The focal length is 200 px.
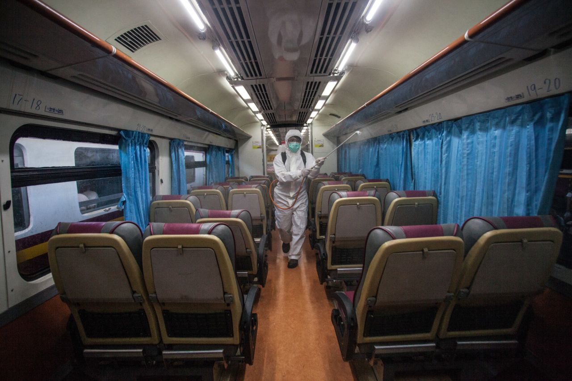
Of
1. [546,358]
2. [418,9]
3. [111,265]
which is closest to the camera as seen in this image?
[111,265]

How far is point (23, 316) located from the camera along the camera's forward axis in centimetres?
199

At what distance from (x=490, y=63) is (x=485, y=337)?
2498mm

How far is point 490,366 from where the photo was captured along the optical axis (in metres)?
1.68

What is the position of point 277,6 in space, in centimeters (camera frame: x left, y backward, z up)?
(8, -185, 167)

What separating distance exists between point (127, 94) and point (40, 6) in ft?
5.50

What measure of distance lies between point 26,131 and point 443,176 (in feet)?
18.7

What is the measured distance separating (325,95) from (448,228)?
4602 millimetres

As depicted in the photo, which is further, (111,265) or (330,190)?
(330,190)

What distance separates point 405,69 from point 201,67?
3846mm

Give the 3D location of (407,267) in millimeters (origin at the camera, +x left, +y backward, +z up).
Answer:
(-752, -1263, -477)

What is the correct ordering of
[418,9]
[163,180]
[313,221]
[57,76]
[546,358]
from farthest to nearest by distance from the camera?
[163,180] → [313,221] → [418,9] → [57,76] → [546,358]

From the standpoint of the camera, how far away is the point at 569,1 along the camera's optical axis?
119cm

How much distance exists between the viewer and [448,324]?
154cm

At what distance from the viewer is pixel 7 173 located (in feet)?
6.22

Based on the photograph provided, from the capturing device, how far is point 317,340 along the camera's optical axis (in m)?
2.24

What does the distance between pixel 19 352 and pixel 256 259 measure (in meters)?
2.18

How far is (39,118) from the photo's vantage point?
216cm

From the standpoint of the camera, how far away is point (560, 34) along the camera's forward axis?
4.92 ft

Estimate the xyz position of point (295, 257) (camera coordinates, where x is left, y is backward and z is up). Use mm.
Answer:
(-183, -3877, -1276)

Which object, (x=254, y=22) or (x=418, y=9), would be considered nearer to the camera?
(x=254, y=22)

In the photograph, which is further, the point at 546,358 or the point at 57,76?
the point at 57,76

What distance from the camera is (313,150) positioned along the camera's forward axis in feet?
32.6
